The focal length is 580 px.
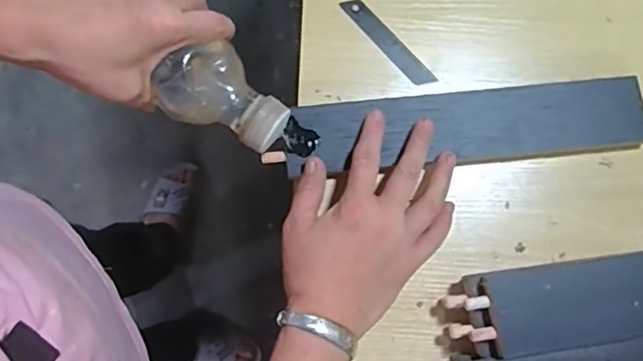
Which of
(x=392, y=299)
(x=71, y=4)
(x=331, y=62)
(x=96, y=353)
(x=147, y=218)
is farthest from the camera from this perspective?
(x=147, y=218)

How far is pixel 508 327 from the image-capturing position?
0.403 metres

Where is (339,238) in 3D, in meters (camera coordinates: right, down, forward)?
(0.012, 0.039, 0.402)

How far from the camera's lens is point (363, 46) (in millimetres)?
474

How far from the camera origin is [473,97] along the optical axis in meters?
0.453

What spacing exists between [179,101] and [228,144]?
0.950m

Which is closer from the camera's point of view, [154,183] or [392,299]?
[392,299]

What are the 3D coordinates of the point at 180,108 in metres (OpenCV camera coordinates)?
(-0.104, -0.053, 0.420)

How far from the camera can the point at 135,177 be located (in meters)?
1.322

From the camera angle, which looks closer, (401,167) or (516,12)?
(401,167)

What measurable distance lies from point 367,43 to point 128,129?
3.282 feet

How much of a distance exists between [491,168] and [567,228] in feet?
0.241

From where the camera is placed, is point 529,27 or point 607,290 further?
point 529,27

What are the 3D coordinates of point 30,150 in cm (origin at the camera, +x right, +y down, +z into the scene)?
(-66.0, -7.0, 129.6)

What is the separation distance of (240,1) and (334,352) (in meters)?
1.157

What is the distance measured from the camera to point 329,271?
0.402 metres

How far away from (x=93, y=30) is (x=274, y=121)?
0.438 ft

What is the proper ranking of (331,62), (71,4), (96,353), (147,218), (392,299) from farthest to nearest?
(147,218) > (331,62) > (392,299) > (96,353) > (71,4)

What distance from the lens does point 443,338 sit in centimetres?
44.1

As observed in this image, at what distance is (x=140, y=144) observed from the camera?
1341 mm

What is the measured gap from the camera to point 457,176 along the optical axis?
458mm

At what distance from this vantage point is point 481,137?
0.451 meters

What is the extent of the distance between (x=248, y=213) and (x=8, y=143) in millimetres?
560
